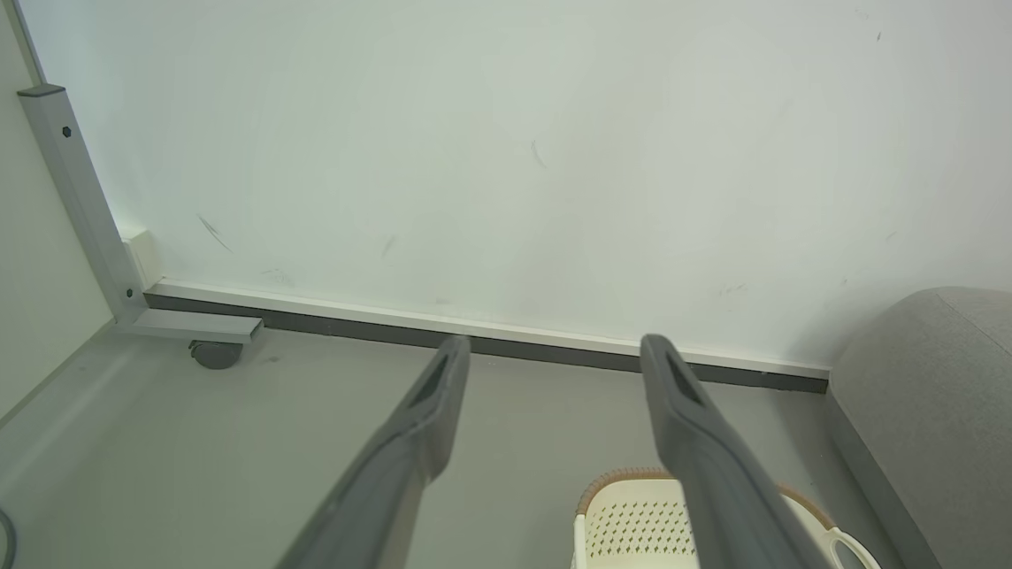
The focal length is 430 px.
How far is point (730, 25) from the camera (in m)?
0.507
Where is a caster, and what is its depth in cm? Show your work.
Location: (216, 354)
Opposite edges: (190, 354), (239, 356)
Span in pixels = √((239 - 190)² + (356 - 354)²) = 49 px
Actual span ≈ 6.7 cm
Depth = focal length × actual span / span in pixels = 430 × 6.7 / 49 = 58.8 cm
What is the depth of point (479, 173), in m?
0.595
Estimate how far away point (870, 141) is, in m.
0.592
